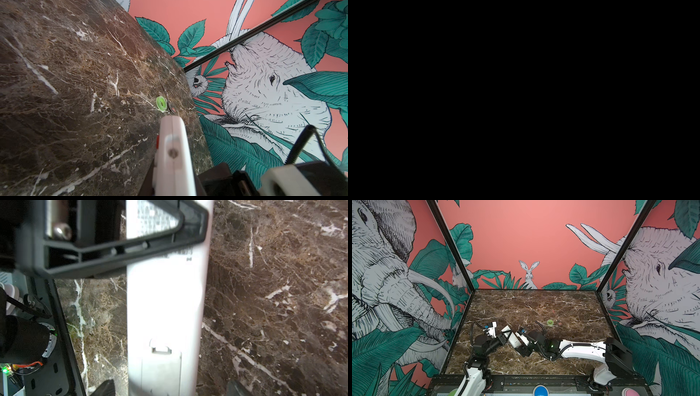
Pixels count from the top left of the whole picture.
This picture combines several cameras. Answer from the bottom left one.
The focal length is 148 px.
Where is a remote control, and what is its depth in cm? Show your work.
Location: (165, 304)
Endpoints: (127, 293), (203, 301)
Apparent size = √((203 - 127)² + (301 - 293)²) = 76 px
Physical size ≈ 4.6 cm
Distance from the camera = focal length × physical size / apparent size = 148 × 4.6 / 76 = 9.0 cm
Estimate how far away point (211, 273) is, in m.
0.258
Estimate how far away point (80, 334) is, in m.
0.262
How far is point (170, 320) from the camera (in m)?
0.088
